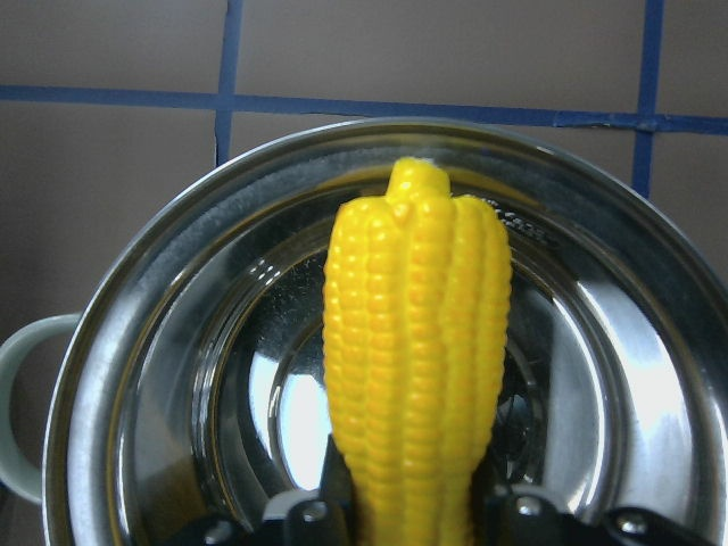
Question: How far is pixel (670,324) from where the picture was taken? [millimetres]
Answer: Somewhere near 182 millimetres.

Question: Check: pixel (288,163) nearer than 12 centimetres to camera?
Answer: no

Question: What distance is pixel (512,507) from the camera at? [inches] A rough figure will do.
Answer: Looks like 5 inches.

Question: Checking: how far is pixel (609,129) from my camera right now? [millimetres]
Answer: Somewhere near 294 millimetres.

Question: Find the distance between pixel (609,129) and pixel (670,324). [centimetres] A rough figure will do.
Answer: Just about 15 centimetres.

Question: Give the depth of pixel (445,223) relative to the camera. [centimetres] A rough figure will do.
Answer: It's about 14 centimetres away.

